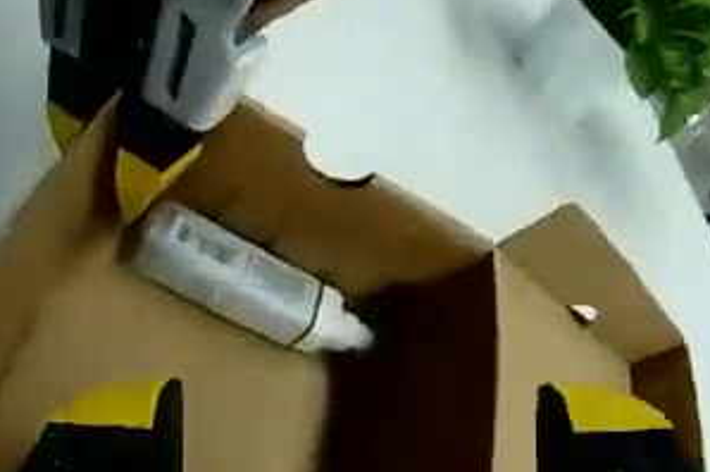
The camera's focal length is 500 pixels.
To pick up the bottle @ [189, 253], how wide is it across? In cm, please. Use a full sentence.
Width-wise, the bottle @ [189, 253] comes in at 3.3 cm.
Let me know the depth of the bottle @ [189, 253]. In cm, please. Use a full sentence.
The bottle @ [189, 253] sits 19.4 cm from the camera.
